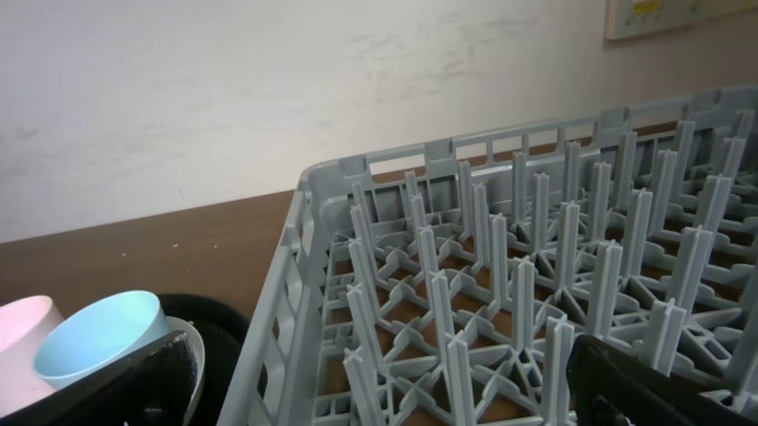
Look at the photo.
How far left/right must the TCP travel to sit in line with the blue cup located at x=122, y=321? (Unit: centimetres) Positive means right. -19.1
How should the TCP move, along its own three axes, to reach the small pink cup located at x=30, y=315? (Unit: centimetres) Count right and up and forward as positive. (-27.3, -12.7, 16.5)
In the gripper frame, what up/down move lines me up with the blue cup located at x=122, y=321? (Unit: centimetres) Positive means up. -12.2
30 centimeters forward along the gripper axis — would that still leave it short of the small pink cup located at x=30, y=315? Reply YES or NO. NO
